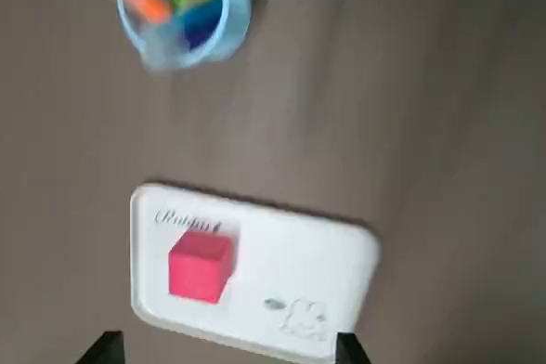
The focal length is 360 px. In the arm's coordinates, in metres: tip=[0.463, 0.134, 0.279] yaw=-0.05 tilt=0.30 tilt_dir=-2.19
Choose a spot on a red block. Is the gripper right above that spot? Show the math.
Red block: pixel (201, 257)
Going straight down, the gripper lands at: (288, 176)
Error right in the image ~ -0.092 m
Error up in the image ~ -0.087 m
Image right, in the arm's axes = (cos(yaw), sin(yaw)) = (cos(-0.05), sin(-0.05)) = (0.999, -0.050)
Image up, in the arm's axes = (-sin(yaw), cos(yaw)) = (0.050, 0.999)
Move = error right * image right + error up * image up = -0.092 * (0.999, -0.050) + (-0.087) * (0.050, 0.999) = (-0.096, -0.082) m
Goal = tip + move = (0.463, 0.134) + (-0.096, -0.082) = (0.367, 0.052) m
Length of the move = sqrt((-0.096)**2 + (-0.082)**2) = 0.126 m
Lined up (within 0.02 m)? 0.126 >= 0.02, so no
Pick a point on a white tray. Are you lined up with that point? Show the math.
White tray: pixel (296, 288)
Going straight down, the gripper lands at: (288, 176)
Error right in the image ~ 0.015 m
Error up in the image ~ -0.149 m
Image right, in the arm's axes = (cos(yaw), sin(yaw)) = (cos(-0.05), sin(-0.05)) = (0.999, -0.050)
Image up, in the arm's axes = (-sin(yaw), cos(yaw)) = (0.050, 0.999)
Move = error right * image right + error up * image up = 0.015 * (0.999, -0.050) + (-0.149) * (0.050, 0.999) = (0.008, -0.150) m
Goal = tip + move = (0.463, 0.134) + (0.008, -0.150) = (0.471, -0.016) m
Length of the move = sqrt(0.008**2 + (-0.150)**2) = 0.150 m
Lined up (within 0.02 m)? 0.150 >= 0.02, so no
